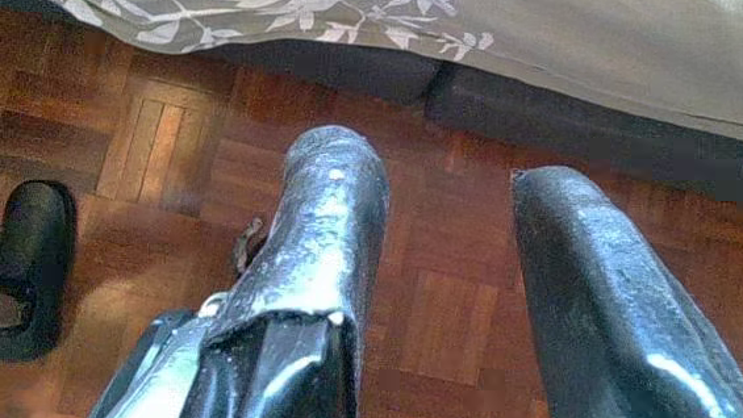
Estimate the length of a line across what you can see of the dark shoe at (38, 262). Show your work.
Physical size ≈ 21.7 cm
Opposite edges: (38, 180), (38, 358)
Size in pixels = 358 - 180 = 178 px
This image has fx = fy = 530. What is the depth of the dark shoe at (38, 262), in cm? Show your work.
Depth = focal length * physical size / size in pixels = 530 * 21.7 / 178 = 64.6 cm
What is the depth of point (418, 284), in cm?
73.2
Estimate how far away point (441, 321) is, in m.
0.739
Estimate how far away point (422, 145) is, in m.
0.722
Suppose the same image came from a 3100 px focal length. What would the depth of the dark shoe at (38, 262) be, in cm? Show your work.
Depth = focal length * physical size / size in pixels = 3100 * 21.7 / 178 = 377.9 cm
